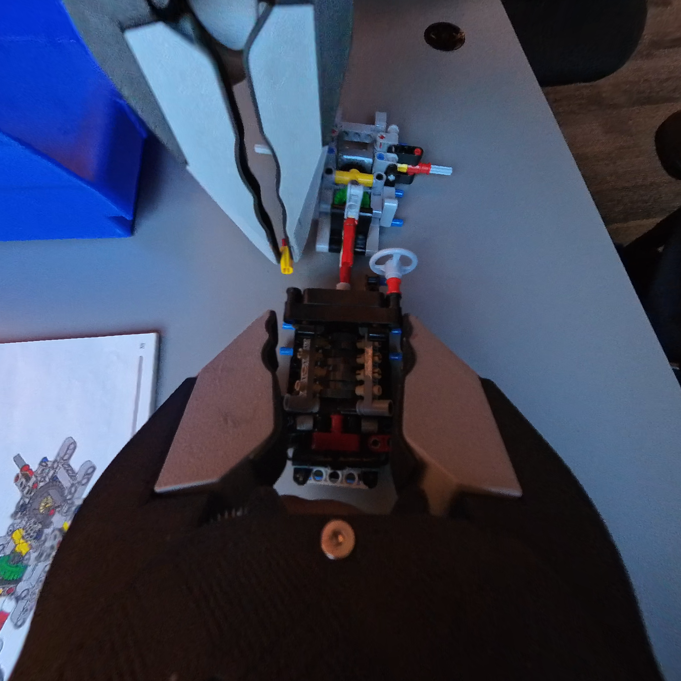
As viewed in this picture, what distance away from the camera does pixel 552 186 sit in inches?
8.27

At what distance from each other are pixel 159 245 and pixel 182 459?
0.176 metres

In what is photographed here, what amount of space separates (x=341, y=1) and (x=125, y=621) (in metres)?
0.165

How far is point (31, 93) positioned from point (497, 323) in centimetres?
38.4

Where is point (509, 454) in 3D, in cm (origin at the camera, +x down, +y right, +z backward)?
(2.7, 4.0, -6.8)

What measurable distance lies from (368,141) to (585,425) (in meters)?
0.227

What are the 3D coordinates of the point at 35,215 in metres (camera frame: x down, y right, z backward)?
(-0.071, -0.172, -0.161)

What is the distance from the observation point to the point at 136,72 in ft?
0.333

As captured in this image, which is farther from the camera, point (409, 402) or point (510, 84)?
point (510, 84)

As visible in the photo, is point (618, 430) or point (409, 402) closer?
point (409, 402)

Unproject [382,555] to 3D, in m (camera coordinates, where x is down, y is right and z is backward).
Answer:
(0.036, 0.007, -0.048)

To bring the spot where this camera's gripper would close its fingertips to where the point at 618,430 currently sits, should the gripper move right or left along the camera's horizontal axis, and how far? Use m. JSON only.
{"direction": "right", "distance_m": 0.163}

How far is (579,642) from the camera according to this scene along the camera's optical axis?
4.0cm

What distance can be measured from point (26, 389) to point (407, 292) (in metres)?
0.232

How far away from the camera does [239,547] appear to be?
49 millimetres

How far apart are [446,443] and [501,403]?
24mm

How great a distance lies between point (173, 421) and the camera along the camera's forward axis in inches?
3.01

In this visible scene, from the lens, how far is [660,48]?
4.100ft

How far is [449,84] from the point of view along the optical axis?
9.18 inches

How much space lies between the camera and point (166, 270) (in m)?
0.187

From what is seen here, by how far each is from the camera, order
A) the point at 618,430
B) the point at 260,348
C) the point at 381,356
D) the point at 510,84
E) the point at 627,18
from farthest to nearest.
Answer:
the point at 627,18 > the point at 510,84 > the point at 618,430 > the point at 381,356 > the point at 260,348

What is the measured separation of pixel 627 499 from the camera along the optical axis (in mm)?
157

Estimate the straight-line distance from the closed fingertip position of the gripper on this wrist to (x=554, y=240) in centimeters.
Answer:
16.5

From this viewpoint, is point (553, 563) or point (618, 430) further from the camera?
point (618, 430)

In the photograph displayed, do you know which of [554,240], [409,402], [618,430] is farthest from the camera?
[554,240]

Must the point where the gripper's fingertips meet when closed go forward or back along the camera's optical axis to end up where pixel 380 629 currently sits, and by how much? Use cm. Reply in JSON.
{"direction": "back", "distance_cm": 11.2}

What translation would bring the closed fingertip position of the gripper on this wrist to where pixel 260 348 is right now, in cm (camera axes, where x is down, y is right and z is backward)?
(1.8, -2.9, 4.9)
